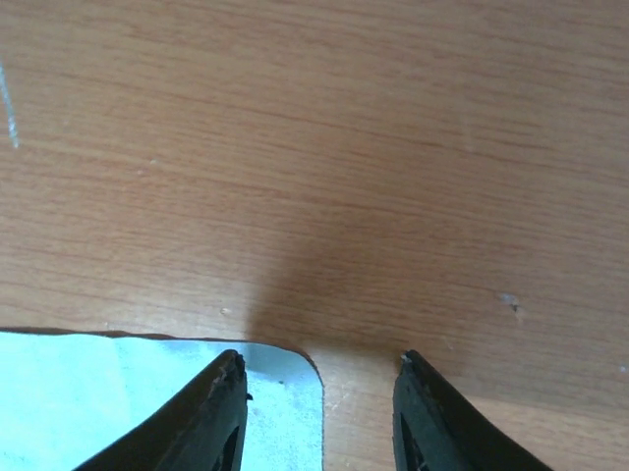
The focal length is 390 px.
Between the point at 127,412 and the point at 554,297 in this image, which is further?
the point at 127,412

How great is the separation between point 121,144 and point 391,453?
10.6 centimetres

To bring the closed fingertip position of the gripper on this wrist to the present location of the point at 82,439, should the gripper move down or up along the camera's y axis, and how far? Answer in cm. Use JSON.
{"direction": "down", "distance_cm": 3.0}

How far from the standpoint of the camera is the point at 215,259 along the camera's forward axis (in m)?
0.096

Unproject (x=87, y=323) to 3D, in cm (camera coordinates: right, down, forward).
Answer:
(-6.3, 2.5, 10.5)

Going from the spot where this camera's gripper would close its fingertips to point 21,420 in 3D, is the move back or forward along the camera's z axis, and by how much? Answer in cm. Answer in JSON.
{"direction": "forward", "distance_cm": 2.1}

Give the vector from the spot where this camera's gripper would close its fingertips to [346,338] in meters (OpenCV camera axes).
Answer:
(0.007, -0.006, 0.001)

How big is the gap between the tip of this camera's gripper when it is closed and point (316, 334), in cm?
0.7

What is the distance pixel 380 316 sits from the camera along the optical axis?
94 mm

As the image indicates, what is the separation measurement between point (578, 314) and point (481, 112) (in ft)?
0.170

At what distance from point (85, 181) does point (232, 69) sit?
0.047 metres

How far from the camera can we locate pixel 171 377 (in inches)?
4.17

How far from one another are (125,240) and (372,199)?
6.3cm

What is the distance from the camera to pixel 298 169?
88mm

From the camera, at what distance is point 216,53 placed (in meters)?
0.085

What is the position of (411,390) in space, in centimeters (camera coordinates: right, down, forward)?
(1.9, 3.1, 7.6)

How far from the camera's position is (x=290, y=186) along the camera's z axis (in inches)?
3.53

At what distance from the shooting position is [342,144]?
8.6 cm

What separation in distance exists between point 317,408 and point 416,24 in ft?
0.312

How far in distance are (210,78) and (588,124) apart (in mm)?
81

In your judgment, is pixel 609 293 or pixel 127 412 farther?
pixel 127 412

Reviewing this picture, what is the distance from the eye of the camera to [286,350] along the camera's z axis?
0.326 ft

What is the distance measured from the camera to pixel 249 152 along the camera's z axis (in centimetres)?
8.9

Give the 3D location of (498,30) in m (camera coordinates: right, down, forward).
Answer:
(0.037, -0.041, 0.077)

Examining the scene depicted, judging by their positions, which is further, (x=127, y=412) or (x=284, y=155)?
(x=127, y=412)
